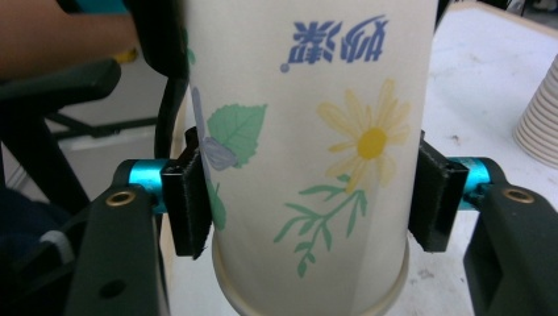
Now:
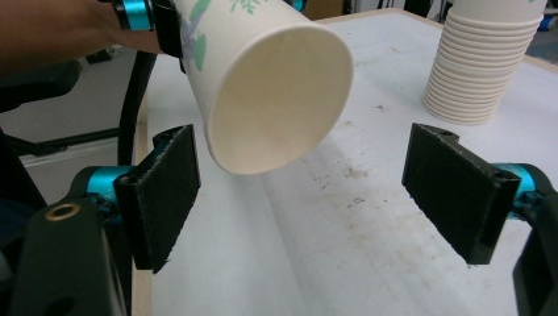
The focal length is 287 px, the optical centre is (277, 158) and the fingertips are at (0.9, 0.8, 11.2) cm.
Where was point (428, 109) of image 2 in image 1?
[522, 147]
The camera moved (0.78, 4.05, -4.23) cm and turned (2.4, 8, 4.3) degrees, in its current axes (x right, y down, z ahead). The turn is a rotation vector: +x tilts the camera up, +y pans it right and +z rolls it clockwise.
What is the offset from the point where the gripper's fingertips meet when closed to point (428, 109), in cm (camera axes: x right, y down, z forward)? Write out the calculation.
Match in image 1: (522, 147)
Lens distortion: small
With the camera's turn undone = (522, 147) rotated by (-2.4, -8, -4.3) degrees = (459, 144)
Shift in y = 144 − 109 = 35 px
Pixels from centre = 144 − 158 = -14 px
Depth = (focal length × move down − pixels from centre × move ahead) ÷ shift = (287 × 4.05 − (-14) × (-4.23)) ÷ 35 = (1162.35 − 59.22) ÷ 35 = 1103.13 ÷ 35 = 31.5 cm
Right of the camera = (x − centre x) × depth ÷ focal length = (428 − 277) × 31.5 ÷ 287 = 16.6 cm
Down from the camera = (y − centre y) × depth ÷ focal length = (109 − 158) × 31.5 ÷ 287 = -5.4 cm
Offset = (right, down, depth) − fingertips = (16.6, -5.4, 31.5) − (0.9, 0.8, 11.2) = (15.7, -6.2, 20.3) cm
Would the fingertips close on that exact spot? no
